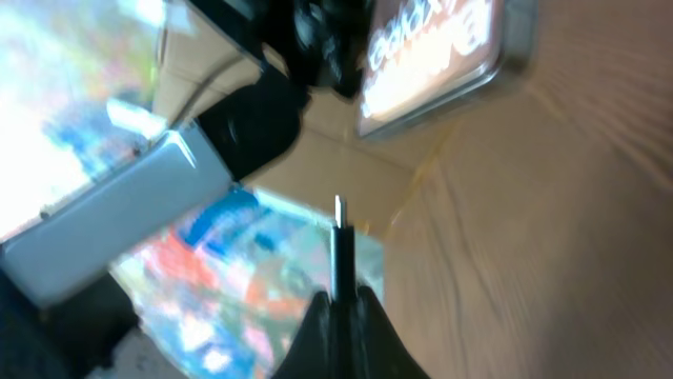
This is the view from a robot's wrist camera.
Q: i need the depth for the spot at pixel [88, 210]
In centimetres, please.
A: 22.3 cm
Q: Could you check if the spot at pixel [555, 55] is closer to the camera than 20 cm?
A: no
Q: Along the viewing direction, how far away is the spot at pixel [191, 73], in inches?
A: 28.0 in
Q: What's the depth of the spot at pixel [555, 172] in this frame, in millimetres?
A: 351 mm
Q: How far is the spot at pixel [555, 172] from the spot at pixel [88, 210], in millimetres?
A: 414 mm
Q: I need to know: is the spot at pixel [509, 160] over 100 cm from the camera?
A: no
